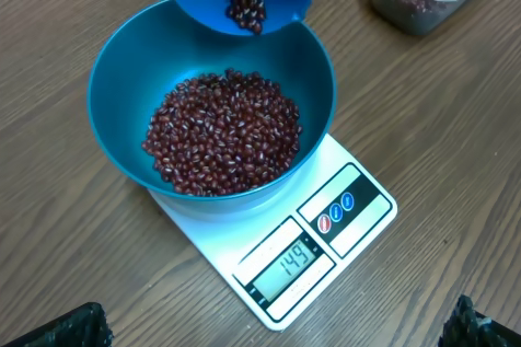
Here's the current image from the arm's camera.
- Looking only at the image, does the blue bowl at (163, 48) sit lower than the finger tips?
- no
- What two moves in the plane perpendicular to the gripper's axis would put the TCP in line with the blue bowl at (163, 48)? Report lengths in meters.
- left by 0.096 meters, then up by 0.055 meters
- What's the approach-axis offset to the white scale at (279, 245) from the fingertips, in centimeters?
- 17.4 centimeters
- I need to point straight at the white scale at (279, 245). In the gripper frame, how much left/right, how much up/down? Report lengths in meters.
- left by 0.002 meters, then down by 0.091 meters
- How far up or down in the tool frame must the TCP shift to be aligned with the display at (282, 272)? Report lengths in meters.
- down by 0.107 meters
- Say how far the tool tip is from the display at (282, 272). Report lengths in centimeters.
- 19.3 centimeters
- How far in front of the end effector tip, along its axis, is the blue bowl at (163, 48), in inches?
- 9.3 inches
